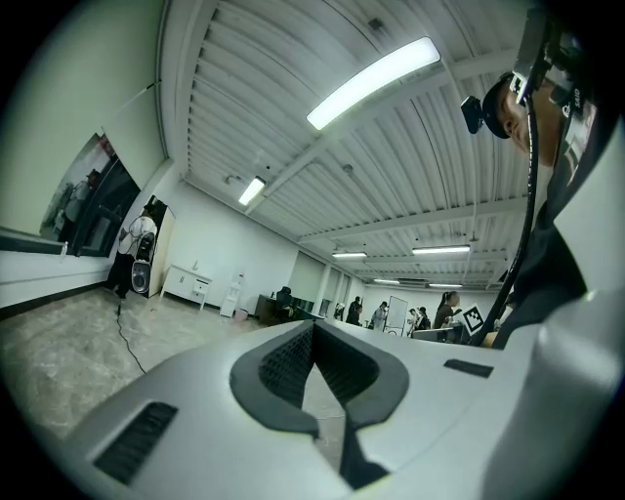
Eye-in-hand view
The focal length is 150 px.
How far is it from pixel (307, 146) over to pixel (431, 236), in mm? 3075 millimetres
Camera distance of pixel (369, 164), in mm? 1807 millimetres
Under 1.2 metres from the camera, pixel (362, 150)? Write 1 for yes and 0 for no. 0
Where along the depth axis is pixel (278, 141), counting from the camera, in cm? 180 centimetres
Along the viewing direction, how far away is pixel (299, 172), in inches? 90 inches
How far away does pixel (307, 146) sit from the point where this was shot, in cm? 180 centimetres
